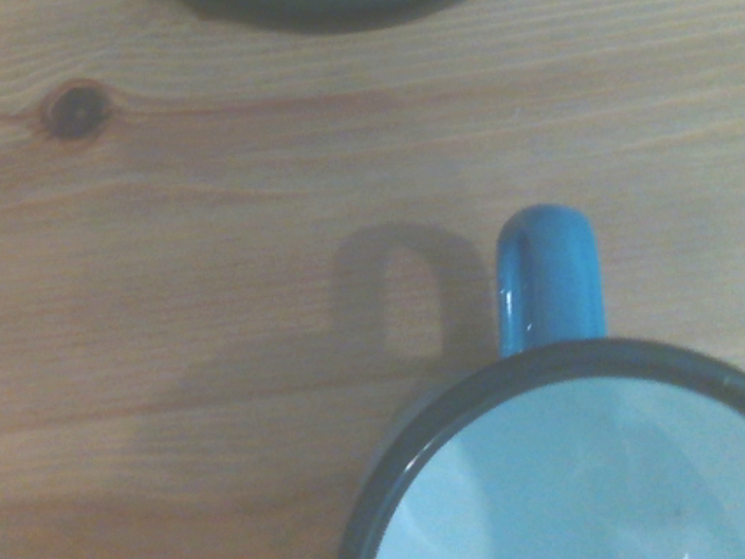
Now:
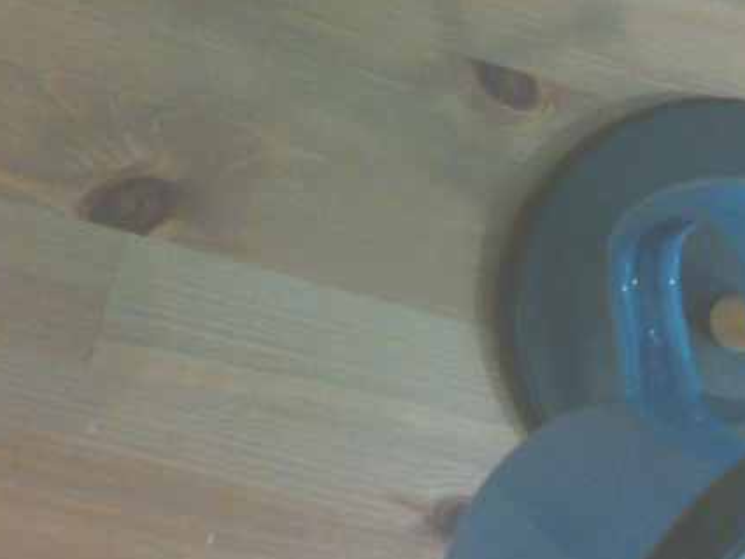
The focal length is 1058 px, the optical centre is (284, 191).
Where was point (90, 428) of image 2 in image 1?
out of view
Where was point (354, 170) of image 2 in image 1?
out of view
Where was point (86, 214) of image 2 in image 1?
out of view
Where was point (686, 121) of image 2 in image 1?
out of view
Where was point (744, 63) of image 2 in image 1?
out of view
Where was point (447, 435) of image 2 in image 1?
[26, 15]
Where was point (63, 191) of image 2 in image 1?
out of view
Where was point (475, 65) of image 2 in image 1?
out of view
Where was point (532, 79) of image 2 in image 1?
out of view
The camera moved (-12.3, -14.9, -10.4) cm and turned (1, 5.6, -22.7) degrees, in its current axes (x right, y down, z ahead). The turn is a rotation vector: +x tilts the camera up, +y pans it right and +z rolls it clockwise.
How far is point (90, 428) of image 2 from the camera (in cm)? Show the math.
Match in image 1: out of view, so can't triangulate
Depth ~ 34.8 cm
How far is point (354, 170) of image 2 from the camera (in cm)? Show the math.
Match in image 1: out of view, so can't triangulate
Depth ~ 37.1 cm
